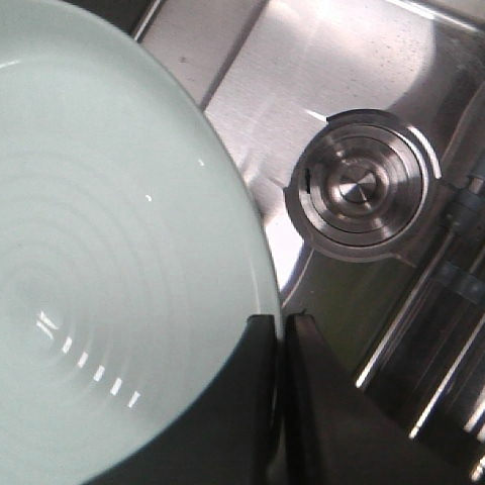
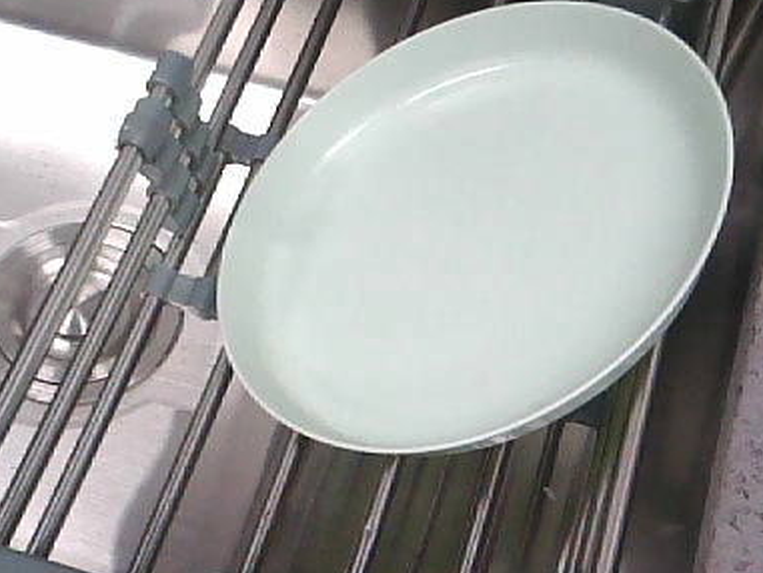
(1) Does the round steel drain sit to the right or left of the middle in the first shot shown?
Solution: right
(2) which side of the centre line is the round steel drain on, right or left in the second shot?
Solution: left
